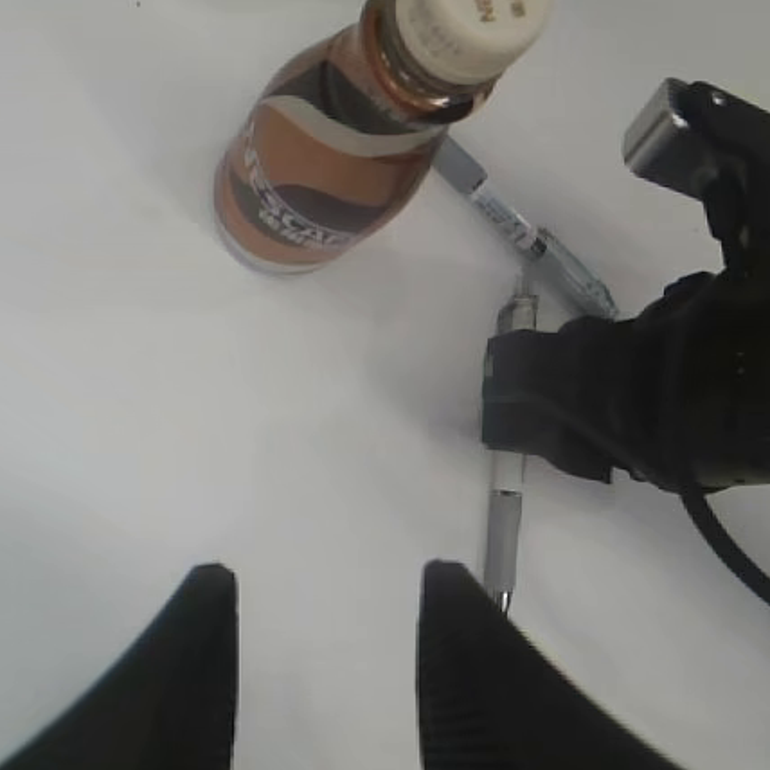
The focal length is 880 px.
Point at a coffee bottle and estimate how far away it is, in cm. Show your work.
Position in the image: (331, 153)
Opposite edges: (301, 53), (433, 156)
Size in pixels = sqrt((433 - 301)^2 + (156 - 53)^2) = 167 px
Real size: about 4.9 cm
Depth = focal length * real size / size in pixels = 880 * 4.9 / 167 = 25.8 cm
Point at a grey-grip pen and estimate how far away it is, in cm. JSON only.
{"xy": [459, 168], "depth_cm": 37.2}
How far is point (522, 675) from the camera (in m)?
0.088
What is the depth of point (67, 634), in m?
0.307
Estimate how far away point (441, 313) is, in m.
0.370
